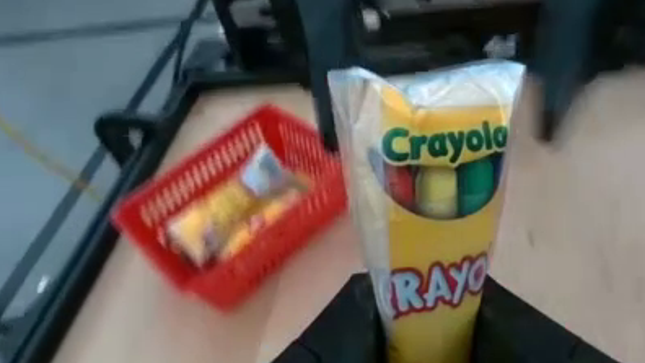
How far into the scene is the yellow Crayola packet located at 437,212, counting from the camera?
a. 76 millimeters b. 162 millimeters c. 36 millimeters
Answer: a
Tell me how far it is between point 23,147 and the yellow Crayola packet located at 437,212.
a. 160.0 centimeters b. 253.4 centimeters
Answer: b
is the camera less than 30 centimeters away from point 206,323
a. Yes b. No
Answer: b
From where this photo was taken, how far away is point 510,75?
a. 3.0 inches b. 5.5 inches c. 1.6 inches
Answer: a
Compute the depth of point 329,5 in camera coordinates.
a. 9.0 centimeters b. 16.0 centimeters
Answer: b
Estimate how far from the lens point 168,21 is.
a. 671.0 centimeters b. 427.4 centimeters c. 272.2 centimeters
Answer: c
